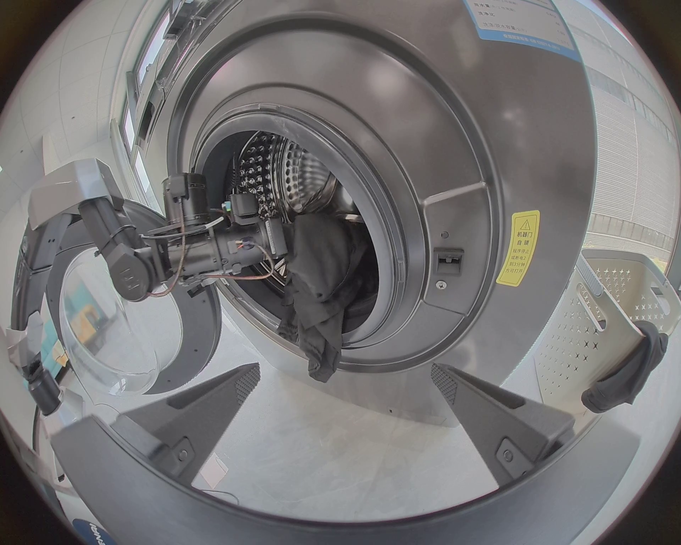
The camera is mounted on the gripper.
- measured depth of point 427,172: 98 millimetres
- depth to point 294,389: 525 millimetres
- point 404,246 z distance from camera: 135 millimetres
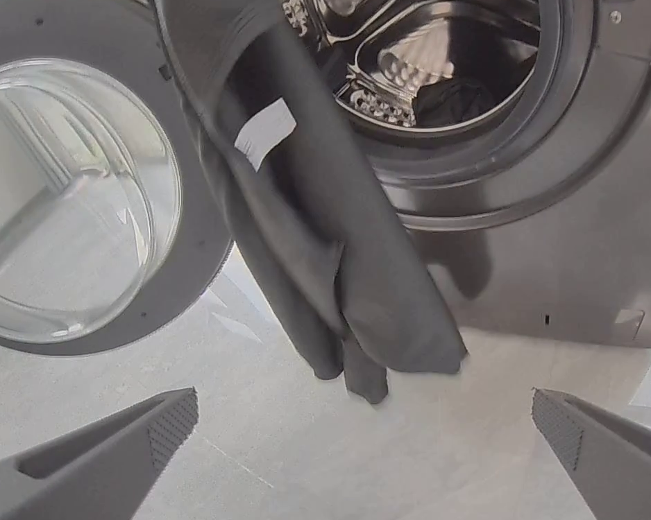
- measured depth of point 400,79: 584 millimetres
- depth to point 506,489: 384 millimetres
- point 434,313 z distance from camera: 269 millimetres
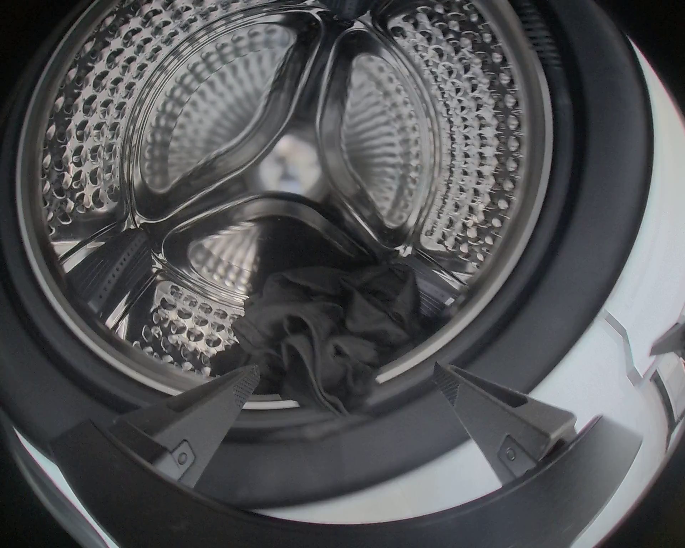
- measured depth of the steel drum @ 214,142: 175 millimetres
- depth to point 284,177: 221 millimetres
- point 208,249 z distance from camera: 251 millimetres
